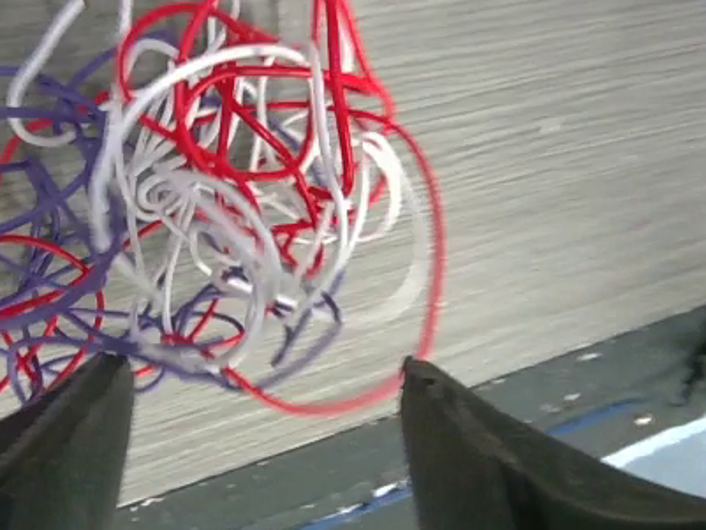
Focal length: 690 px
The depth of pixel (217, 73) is 6.1 inches.
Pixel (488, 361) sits 12.6 inches from the camera.
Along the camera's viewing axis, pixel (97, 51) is 6.4 inches out.
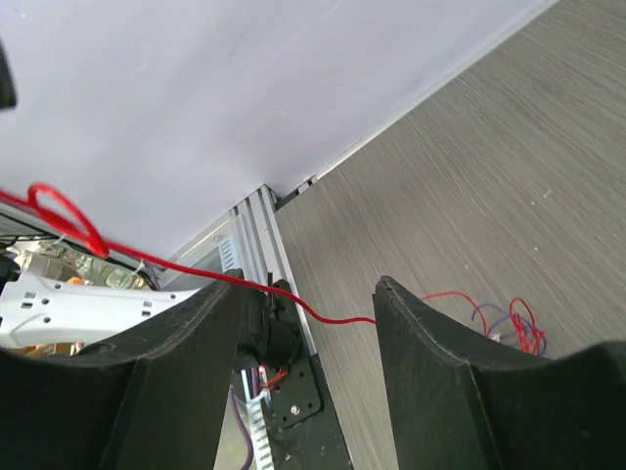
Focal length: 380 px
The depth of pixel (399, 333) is 4.2 inches.
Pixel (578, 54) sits 18.8 inches from the camera.
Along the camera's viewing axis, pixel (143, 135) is 22.6 inches out.
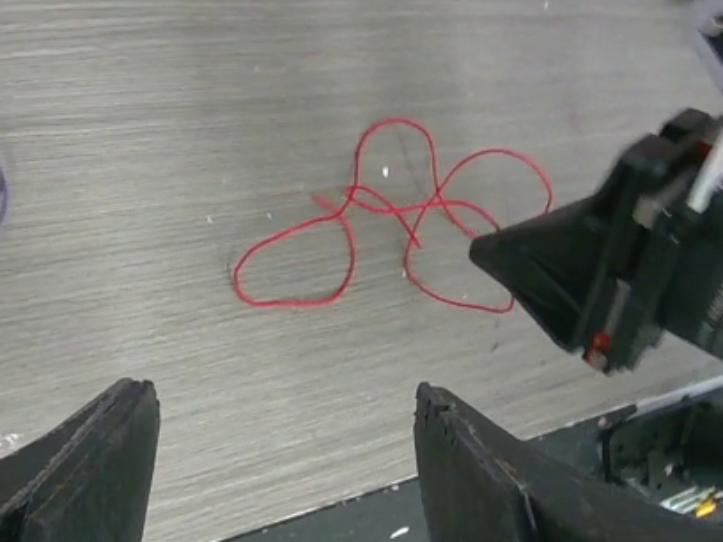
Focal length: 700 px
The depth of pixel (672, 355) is 22.0 inches.
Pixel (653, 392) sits 21.6 inches from the camera.
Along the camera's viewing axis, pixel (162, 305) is 13.8 inches out.
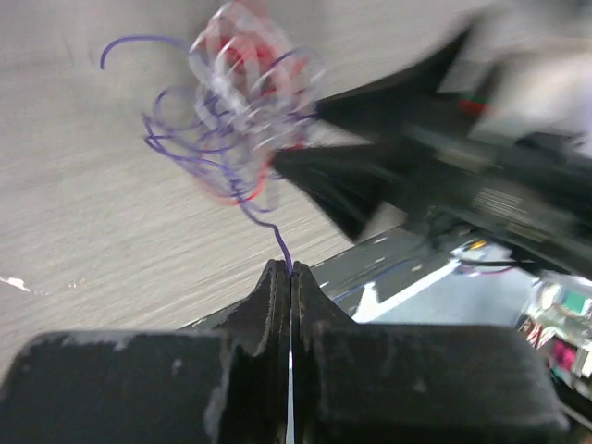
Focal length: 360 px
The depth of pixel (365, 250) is 16.9 inches.
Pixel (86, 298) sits 10.8 inches from the camera.
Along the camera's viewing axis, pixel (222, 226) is 12.4 inches out.
